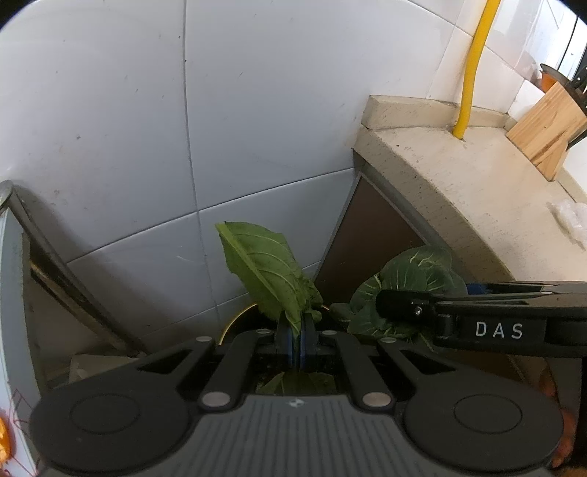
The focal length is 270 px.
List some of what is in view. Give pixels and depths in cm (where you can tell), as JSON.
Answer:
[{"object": "knife block", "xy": [547, 136]}, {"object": "yellow pipe", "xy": [473, 70], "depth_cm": 28.2}]

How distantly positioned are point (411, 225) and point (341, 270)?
0.21m

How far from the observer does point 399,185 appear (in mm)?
297

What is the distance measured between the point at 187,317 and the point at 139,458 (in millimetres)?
451

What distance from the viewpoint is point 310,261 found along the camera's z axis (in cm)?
51.9

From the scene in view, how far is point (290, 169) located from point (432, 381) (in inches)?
11.29

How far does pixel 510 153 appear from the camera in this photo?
0.41 meters

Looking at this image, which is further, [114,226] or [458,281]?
[114,226]

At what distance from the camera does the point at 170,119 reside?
0.634 ft

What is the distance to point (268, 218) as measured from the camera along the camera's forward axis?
36.1 cm

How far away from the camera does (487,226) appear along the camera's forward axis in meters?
0.23

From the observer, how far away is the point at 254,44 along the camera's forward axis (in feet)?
0.57

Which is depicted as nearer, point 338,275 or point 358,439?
point 358,439

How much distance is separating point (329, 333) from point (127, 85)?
0.707 feet

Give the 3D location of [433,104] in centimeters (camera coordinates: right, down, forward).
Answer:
(19.7, -21.0, 31.5)

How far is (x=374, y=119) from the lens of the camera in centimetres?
28.9

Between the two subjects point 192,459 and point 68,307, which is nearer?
point 192,459

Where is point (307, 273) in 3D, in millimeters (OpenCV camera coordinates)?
(21, 48, 551)
